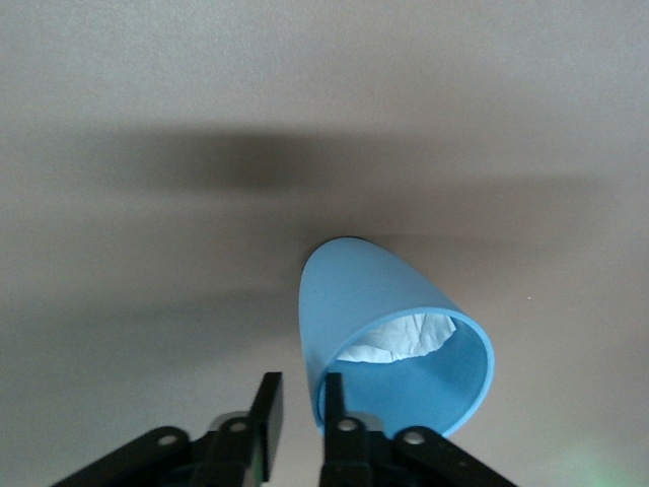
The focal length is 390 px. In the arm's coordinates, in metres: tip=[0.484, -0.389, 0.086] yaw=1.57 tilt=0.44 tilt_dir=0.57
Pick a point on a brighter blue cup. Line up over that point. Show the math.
Brighter blue cup: at (357, 286)
Going straight down, the gripper lands at: (272, 279)
Offset right in the picture ≈ 0.035 m
Offset up in the picture ≈ 0.028 m
Picture right, in the arm's axes = (cos(yaw), sin(yaw)) = (cos(1.57), sin(1.57)) = (0.001, 1.000)
Picture up, in the arm's axes = (-sin(yaw), cos(yaw)) = (-1.000, 0.001)
Move = offset right · picture right + offset up · picture up = 0.035 · (0.001, 1.000) + 0.028 · (-1.000, 0.001) = (-0.028, 0.035) m
Target = tip + move = (0.484, -0.389) + (-0.028, 0.035) = (0.456, -0.354) m
Distance to move = √((-0.028)² + 0.035²) = 0.045 m
Already lined up (within 0.02 m)? 0.045 ≥ 0.02, so no
